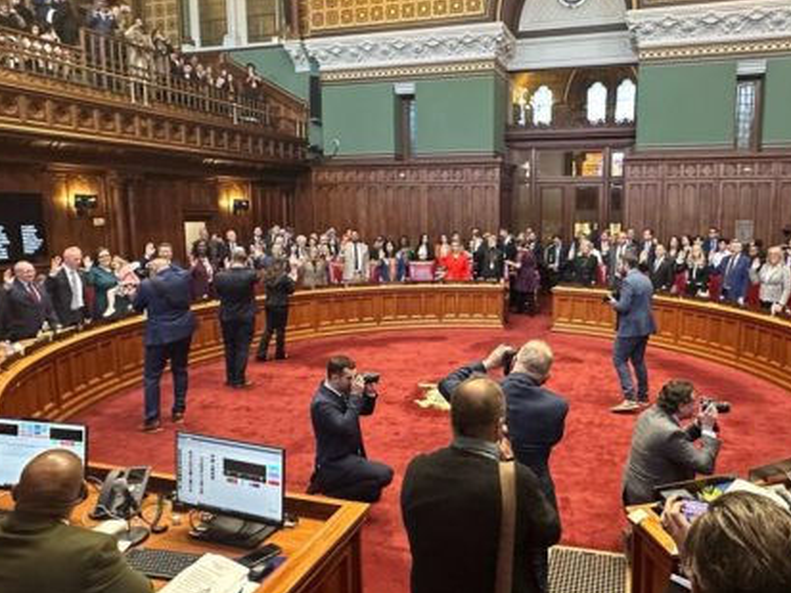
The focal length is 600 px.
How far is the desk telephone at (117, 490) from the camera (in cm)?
272.9
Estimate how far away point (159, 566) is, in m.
2.416
